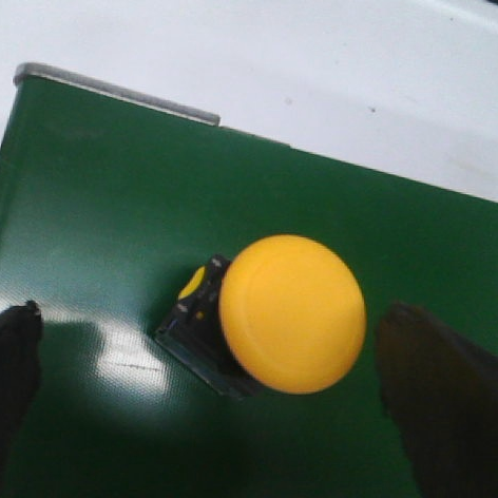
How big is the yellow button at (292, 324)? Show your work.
Physical span ≈ 3.8 cm
Edges: (292, 235), (292, 393)
Span in the image = 393 - 235 = 158 px
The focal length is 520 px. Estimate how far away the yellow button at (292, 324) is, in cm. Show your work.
Distance from the camera = focal length * physical span / span in the image = 520 * 3.8 / 158 = 12.5 cm
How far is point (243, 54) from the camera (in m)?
0.302
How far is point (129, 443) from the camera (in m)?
0.179
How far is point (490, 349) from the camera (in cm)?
22.3
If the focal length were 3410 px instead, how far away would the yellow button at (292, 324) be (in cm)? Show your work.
Distance from the camera = focal length * physical span / span in the image = 3410 * 3.8 / 158 = 82.0 cm
